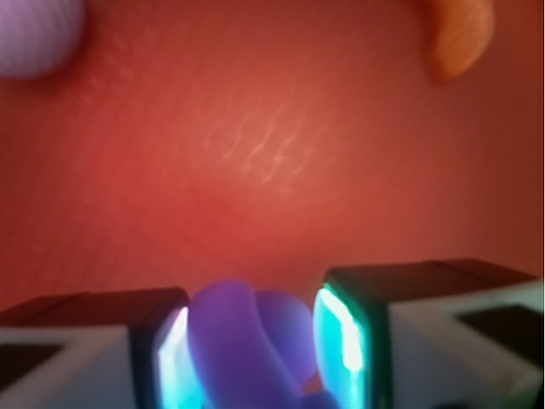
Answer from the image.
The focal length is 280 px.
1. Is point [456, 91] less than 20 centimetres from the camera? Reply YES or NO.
YES.
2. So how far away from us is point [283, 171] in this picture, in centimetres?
10.9 centimetres.
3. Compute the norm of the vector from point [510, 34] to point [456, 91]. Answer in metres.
0.045 metres.
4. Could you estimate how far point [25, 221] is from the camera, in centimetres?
10.2 centimetres.
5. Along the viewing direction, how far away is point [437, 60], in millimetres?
107 millimetres.
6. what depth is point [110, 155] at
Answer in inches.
4.0 inches.
